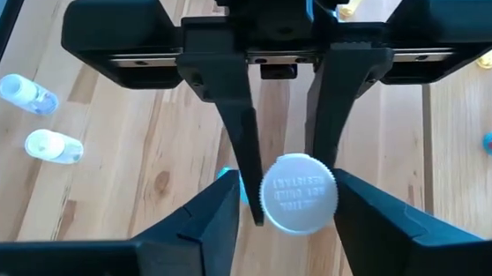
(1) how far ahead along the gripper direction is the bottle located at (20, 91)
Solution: 208 mm
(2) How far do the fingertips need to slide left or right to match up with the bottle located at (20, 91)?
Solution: left by 275 mm
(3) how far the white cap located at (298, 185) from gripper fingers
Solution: 17 mm
